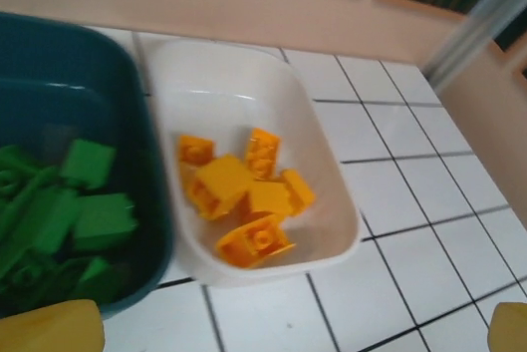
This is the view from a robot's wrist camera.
Would the yellow lego located at x=217, y=185 require a move to the left to line up with the stationary gripper? Reply YES or NO. -> NO
Moving the yellow lego located at x=217, y=185 so it sits at the white tub located at x=215, y=91: farther from the camera, or closer to the camera? -> Farther
Which side of the jaws is the white tub located at x=215, y=91 on in the picture, left or right? -> Left
Image-space vertical direction of the yellow lego located at x=217, y=185 relative to the white tub located at x=215, y=91: up or down? -> Down
